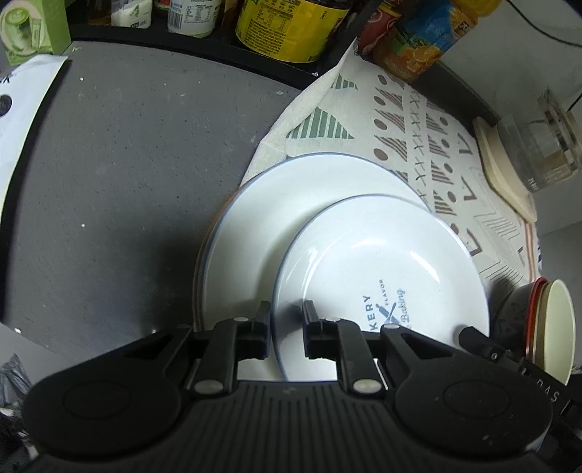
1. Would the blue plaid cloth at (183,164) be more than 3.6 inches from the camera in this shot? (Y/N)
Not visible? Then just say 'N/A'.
N/A
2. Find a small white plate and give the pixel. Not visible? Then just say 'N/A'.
(382,262)
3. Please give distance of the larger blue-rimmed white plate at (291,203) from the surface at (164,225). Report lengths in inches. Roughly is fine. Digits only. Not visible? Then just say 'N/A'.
4
